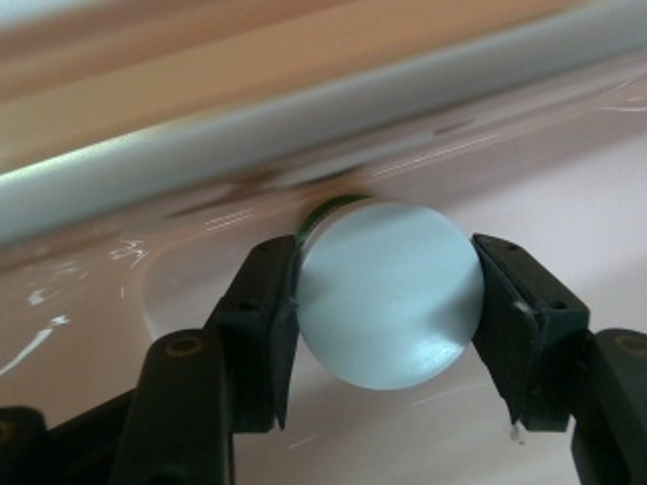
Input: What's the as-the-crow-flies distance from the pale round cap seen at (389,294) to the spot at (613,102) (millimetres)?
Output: approximately 120 millimetres
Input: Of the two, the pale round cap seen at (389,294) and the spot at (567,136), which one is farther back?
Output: the spot at (567,136)
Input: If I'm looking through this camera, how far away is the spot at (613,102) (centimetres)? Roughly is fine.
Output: approximately 15 centimetres
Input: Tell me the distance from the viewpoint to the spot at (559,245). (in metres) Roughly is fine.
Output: approximately 0.15 metres
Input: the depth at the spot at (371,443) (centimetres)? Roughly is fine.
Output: approximately 16 centimetres
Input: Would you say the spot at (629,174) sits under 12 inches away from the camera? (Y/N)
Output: Y
